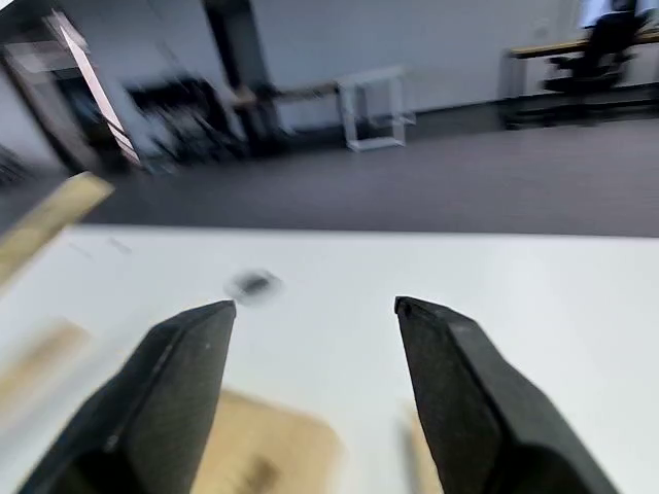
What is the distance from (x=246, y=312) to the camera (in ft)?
1.123

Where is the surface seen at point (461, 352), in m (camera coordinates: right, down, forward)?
(0.028, 0.017, 0.064)

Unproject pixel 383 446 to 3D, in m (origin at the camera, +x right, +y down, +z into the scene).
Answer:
(0.036, 0.113, 0.200)

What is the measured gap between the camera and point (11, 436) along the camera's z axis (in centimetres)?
25.6

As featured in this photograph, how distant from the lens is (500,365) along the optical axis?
6.2 centimetres

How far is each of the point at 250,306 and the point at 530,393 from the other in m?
0.317

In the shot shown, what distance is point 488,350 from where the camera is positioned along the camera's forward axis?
0.214ft

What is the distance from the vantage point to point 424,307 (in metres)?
0.085

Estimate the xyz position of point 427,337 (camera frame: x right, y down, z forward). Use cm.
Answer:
(2.5, 1.7, 7.9)

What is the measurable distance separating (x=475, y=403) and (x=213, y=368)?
64mm

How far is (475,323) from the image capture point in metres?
0.073

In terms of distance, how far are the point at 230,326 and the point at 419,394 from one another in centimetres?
6.0

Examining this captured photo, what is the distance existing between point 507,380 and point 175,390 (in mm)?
66

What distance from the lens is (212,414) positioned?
8.5cm

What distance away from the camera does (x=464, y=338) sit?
2.67 inches

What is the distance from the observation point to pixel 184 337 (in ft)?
0.228
